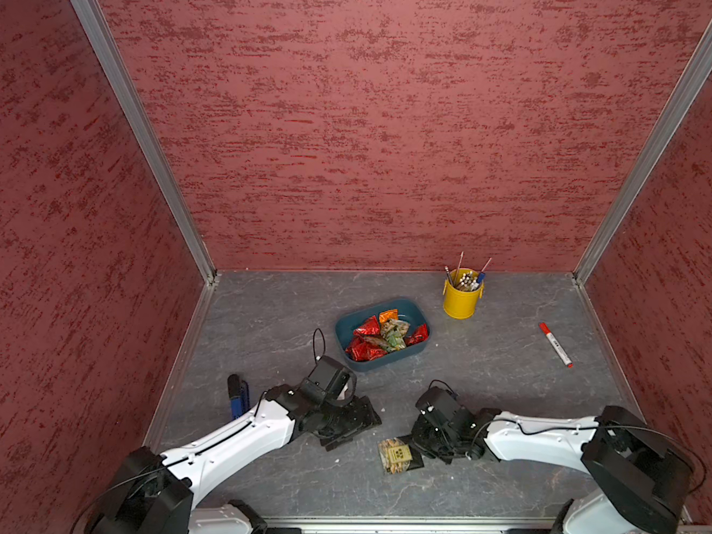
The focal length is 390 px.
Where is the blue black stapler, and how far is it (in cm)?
(238, 389), 94.6 cm
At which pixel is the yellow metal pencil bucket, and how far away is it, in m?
(462, 289), 1.037 m
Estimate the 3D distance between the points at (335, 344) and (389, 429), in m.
0.253
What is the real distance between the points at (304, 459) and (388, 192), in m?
0.698
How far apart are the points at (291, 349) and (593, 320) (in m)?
0.900
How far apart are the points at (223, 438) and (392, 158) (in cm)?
75.1
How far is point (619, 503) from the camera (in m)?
0.472
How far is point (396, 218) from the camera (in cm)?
111.4
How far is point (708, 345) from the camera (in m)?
0.796
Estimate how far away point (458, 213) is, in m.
1.101
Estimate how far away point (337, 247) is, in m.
1.200
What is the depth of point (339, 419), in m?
0.724
